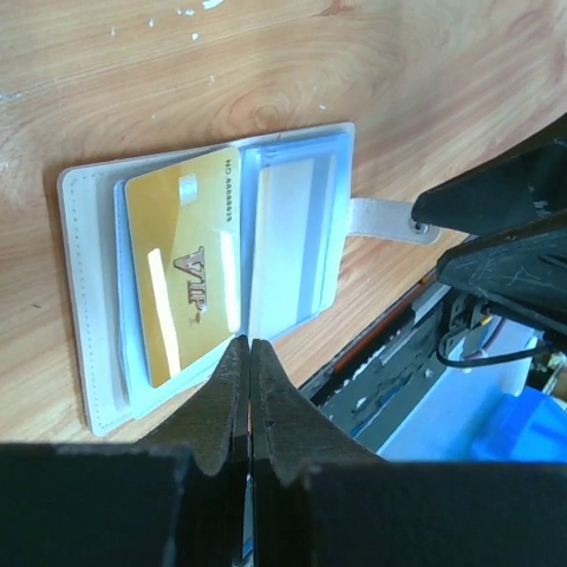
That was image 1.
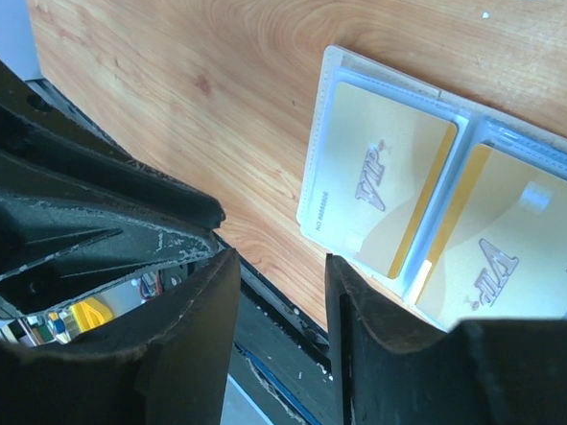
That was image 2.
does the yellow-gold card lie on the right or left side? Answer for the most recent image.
right
